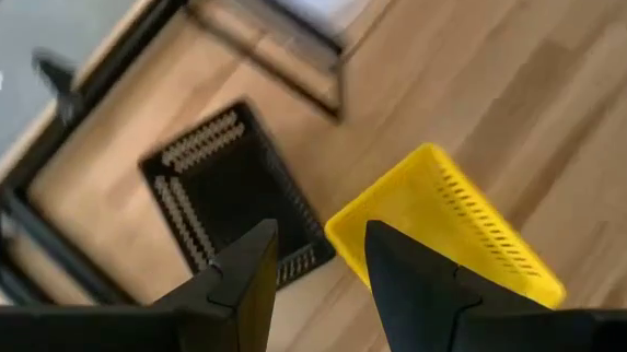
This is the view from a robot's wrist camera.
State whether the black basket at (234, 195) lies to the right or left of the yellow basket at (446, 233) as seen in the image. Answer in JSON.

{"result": "left"}

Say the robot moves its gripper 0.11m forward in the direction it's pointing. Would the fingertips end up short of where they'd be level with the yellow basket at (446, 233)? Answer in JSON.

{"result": true}

